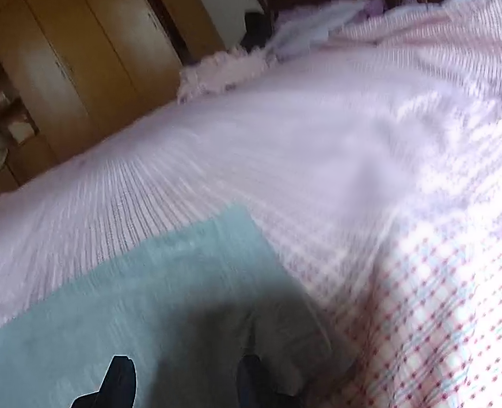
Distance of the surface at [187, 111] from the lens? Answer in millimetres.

970

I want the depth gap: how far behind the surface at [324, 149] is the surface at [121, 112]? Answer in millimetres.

2393

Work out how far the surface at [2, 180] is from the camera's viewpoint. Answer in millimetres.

2836

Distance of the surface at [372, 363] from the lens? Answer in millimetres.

117

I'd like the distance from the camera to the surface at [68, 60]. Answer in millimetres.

2456

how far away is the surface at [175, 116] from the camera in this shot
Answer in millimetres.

991

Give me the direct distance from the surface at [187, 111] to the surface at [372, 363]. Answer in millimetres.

936

